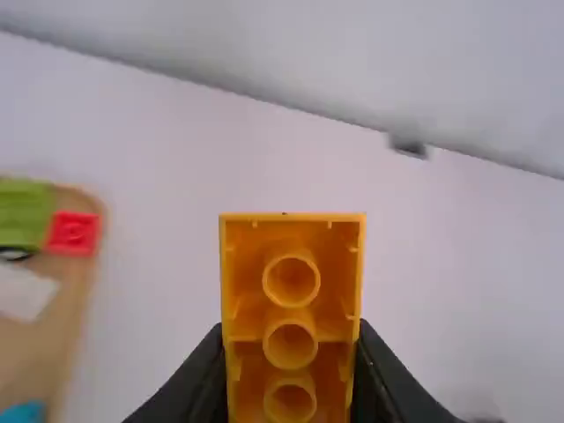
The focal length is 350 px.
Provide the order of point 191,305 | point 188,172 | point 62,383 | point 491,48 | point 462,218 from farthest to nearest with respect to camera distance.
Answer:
point 462,218, point 491,48, point 188,172, point 191,305, point 62,383

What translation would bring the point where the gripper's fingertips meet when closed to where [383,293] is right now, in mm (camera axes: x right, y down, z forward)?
(105, 53, 290)

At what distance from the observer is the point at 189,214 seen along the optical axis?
342mm

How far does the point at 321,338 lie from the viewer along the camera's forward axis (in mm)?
79

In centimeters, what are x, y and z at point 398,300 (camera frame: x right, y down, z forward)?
(12.3, 9.6, 38.7)

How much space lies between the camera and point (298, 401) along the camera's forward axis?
8.6 cm

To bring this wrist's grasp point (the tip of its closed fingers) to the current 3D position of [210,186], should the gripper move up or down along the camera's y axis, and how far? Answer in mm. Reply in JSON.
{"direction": "up", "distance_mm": 64}

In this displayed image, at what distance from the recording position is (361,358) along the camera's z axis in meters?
0.07

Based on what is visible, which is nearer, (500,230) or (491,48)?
(491,48)

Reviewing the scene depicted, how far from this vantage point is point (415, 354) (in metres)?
0.37

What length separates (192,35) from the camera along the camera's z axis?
0.38 m

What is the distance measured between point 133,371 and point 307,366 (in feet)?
0.80

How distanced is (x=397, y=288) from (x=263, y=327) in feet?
1.12

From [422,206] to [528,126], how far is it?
0.23 metres

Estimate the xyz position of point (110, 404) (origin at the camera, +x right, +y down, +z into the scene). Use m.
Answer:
(-0.136, 0.144, 0.258)

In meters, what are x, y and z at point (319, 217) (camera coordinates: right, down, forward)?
(0.007, 0.001, 0.076)

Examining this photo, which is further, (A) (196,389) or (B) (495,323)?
(B) (495,323)

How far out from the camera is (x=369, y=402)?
0.07 metres

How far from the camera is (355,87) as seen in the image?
1.474 ft

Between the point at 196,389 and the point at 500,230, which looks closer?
the point at 196,389

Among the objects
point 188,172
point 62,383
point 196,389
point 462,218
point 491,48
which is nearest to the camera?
point 196,389

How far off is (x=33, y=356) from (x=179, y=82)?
308 mm

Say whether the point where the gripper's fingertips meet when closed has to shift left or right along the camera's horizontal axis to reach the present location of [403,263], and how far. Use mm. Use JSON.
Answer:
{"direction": "right", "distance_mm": 135}

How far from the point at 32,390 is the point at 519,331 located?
511 millimetres

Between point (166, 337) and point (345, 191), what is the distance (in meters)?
0.26

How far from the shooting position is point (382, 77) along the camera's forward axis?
17.10 inches

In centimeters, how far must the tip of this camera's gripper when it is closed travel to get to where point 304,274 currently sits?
2.5
